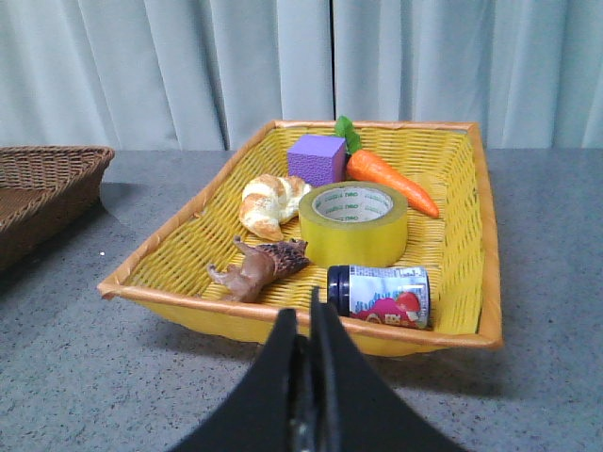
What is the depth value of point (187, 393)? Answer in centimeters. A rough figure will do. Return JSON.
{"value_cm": 35}
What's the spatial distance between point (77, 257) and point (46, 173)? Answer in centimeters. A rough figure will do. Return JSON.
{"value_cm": 21}
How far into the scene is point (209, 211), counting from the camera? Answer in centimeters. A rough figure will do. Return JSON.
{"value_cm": 50}
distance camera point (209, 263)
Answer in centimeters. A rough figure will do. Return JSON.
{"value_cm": 46}
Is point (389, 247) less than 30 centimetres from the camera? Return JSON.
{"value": false}
